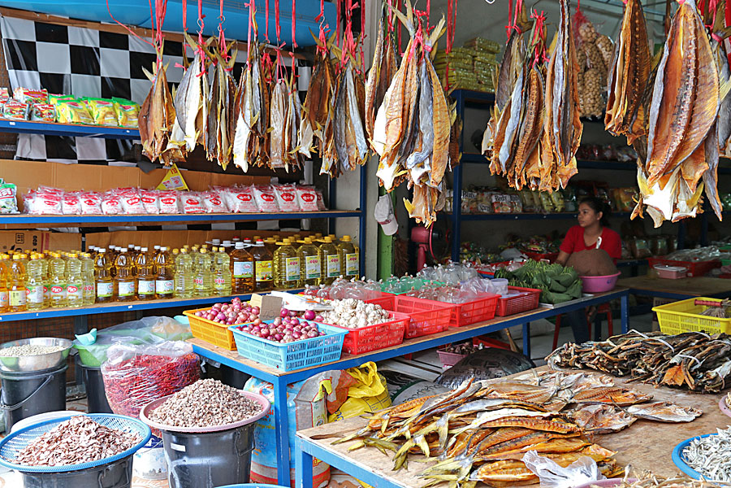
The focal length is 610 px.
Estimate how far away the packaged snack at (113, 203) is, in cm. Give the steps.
Opposite edges: (112, 189), (112, 215)
True size ≈ 17.8 cm
Size in the image = 215 - 189 = 26 px
Depth = focal length · true size / size in the image = 610 · 17.8 / 26 = 417.6 cm
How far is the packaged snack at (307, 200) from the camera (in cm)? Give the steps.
Opposite edges: (307, 186), (307, 211)
True size ≈ 21.3 cm
Size in the image = 211 - 186 = 25 px
Depth = focal length · true size / size in the image = 610 · 21.3 / 25 = 519.7 cm
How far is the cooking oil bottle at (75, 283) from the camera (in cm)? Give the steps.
Opposite edges: (74, 253), (74, 307)
True size ≈ 36.5 cm
Size in the image = 307 - 253 = 54 px
Depth = focal length · true size / size in the image = 610 · 36.5 / 54 = 412.3 cm
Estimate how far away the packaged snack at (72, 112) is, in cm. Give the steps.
Opposite edges: (57, 117), (92, 117)
True size ≈ 23.9 cm
Size in the image = 92 - 57 = 35 px
Depth = focal length · true size / size in the image = 610 · 23.9 / 35 = 416.5 cm
